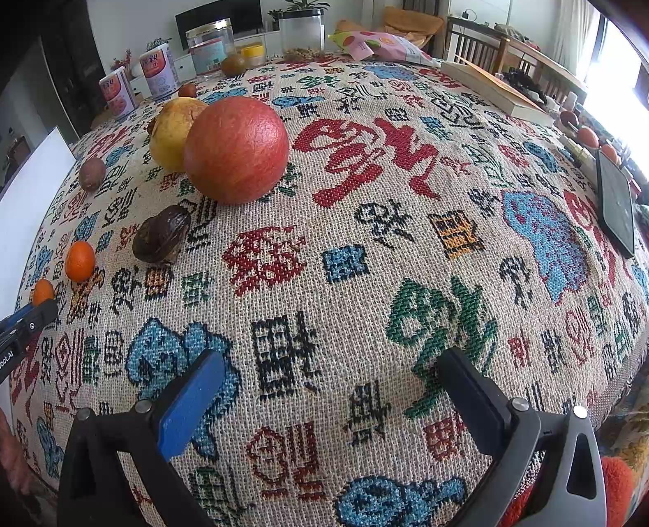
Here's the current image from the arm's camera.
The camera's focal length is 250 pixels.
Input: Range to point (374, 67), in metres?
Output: Around 0.332 metres
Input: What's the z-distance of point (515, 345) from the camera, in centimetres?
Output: Around 10.2 centimetres
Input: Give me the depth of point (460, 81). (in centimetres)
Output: Around 32.4 centimetres
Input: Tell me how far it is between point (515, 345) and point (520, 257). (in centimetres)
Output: Around 6.2 centimetres
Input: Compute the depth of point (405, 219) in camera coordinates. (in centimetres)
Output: Around 14.8 centimetres
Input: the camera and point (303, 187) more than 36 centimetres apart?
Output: No
